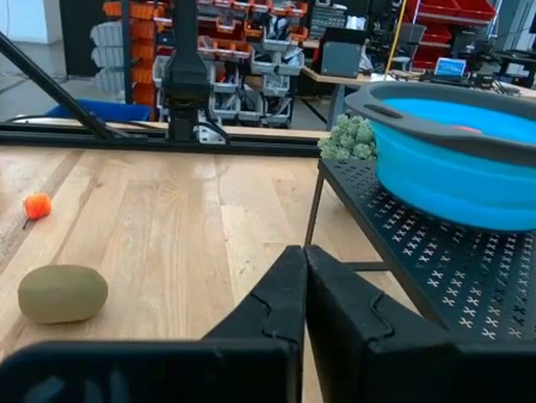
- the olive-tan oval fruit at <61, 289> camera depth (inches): 12.8
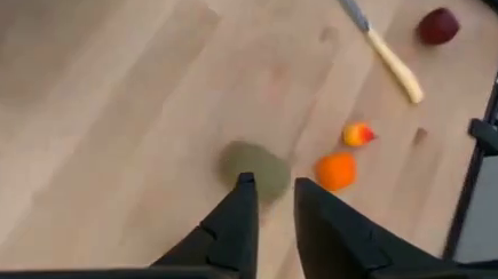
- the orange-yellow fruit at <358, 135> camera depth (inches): 16.3
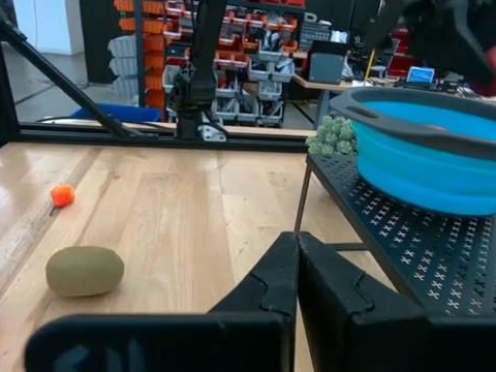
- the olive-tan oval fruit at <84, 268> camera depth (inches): 12.8
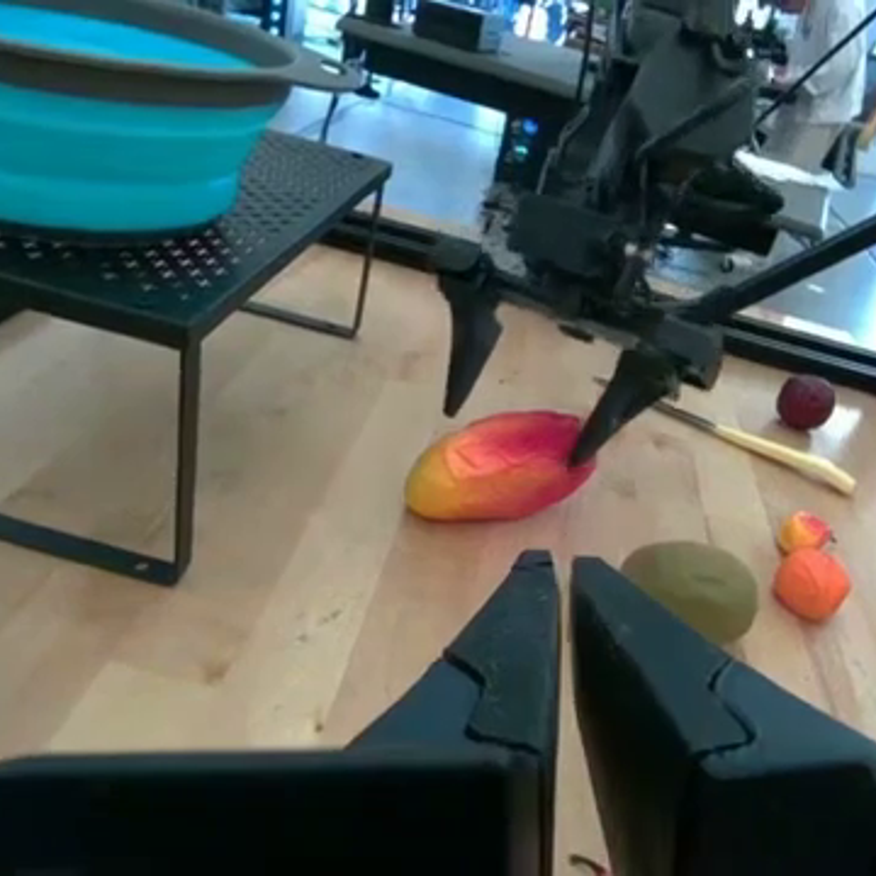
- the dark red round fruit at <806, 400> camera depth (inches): 25.9
